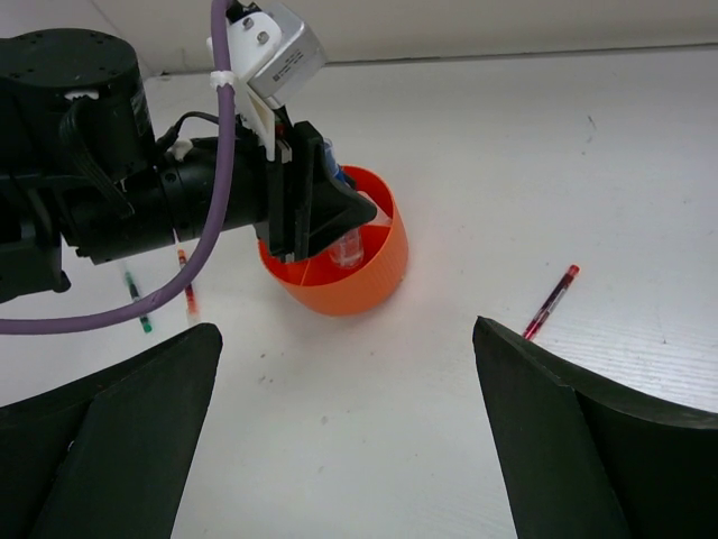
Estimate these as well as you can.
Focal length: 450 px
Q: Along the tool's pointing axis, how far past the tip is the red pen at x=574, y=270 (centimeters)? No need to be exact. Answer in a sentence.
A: Only counting the approach direction, the red pen at x=574, y=270 is forward of the fingertip plane by 20cm.
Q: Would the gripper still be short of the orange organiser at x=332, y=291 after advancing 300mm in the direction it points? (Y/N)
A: N
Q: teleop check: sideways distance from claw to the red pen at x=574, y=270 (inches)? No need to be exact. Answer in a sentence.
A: To be in line with the red pen at x=574, y=270, the fingertips should slide 9in right.
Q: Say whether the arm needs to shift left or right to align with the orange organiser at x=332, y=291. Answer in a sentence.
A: Relative to my fingers, the orange organiser at x=332, y=291 is on my left.
